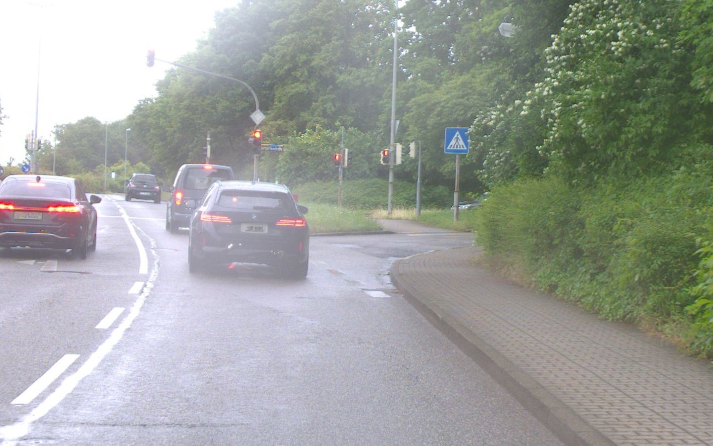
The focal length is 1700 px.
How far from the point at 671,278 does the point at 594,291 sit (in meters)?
3.88

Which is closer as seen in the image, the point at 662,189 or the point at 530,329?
the point at 530,329

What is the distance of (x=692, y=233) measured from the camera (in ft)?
53.8

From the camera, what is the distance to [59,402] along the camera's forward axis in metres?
11.6

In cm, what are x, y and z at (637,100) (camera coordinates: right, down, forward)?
(345, -150, 2088)

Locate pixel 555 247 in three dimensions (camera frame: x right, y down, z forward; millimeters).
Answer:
(2855, 350, 24440)

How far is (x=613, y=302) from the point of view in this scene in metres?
18.5

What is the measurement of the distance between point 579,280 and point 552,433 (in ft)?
36.9

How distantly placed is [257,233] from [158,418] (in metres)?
15.3

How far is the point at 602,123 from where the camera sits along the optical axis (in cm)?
2128

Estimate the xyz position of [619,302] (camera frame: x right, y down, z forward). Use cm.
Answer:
(280, 84, 1809)

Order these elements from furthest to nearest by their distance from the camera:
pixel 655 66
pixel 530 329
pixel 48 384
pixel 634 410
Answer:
pixel 655 66
pixel 530 329
pixel 48 384
pixel 634 410

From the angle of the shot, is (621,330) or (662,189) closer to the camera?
(621,330)

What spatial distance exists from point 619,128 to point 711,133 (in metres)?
1.15

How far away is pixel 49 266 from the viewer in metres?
28.2

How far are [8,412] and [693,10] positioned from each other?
42.2 ft

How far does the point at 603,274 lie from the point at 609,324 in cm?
286

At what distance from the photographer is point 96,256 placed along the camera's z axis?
29.2 metres

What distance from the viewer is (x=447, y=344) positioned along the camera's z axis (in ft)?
53.2

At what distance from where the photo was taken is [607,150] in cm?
2106

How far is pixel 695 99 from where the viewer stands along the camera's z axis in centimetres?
2038

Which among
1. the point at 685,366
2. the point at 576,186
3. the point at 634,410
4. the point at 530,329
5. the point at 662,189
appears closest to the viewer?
the point at 634,410

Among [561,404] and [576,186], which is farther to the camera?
[576,186]
